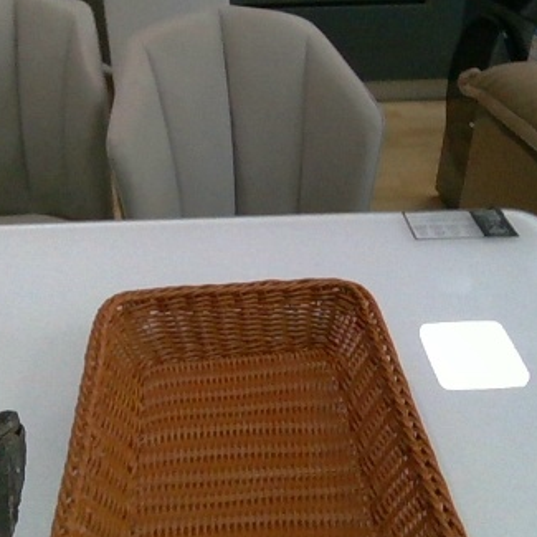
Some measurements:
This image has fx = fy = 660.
Judging by the wrist camera, the tool tip reaches alignment with the basket at (x=255, y=521) by moving down.
Only counting the approach direction, the basket at (x=255, y=521) is forward of the fingertip plane by twenty-four centimetres.
